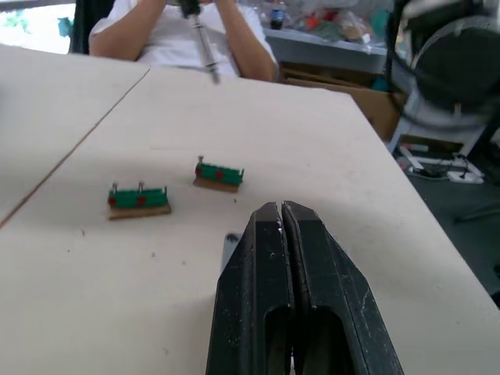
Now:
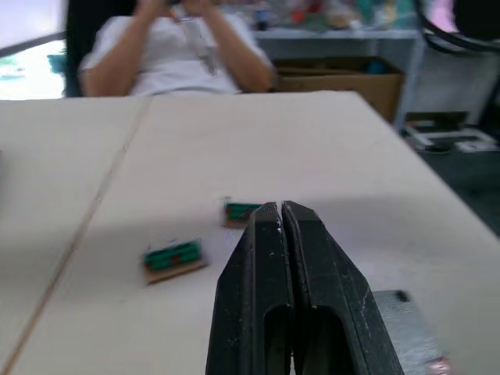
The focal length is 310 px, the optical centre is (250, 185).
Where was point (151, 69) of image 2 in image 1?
[159, 43]
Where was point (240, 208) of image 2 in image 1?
[209, 169]
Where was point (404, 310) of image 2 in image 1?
hidden
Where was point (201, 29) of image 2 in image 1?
[214, 14]
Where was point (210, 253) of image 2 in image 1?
[177, 202]
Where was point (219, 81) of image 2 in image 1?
[222, 66]
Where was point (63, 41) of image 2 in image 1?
[74, 5]
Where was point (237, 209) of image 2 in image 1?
[207, 170]
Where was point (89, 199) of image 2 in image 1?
[71, 141]
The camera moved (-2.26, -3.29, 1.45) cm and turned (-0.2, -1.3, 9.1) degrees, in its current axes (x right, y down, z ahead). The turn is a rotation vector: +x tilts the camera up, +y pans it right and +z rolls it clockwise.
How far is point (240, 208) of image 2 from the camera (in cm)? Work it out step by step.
Same point in image 1: (209, 169)
Lens distortion: small
Corrected for the turn = (209, 169) rotated by (0.2, 1.3, -9.1) degrees = (214, 174)
Disparity in y = 174 - 208 = -34 px
Pixels from centre = 174 - 185 = -11 px
Depth = (focal length × move down - pixels from centre × move ahead) / disparity = (310 × (-3.29) - (-11) × 1.45) / (-34) = (-1019.9 - (-15.95)) / (-34) = -1003.95 / (-34) = 29.5 cm
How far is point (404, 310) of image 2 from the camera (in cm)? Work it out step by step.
Same point in image 1: hidden, so can't triangulate
Depth ≈ 16.1 cm
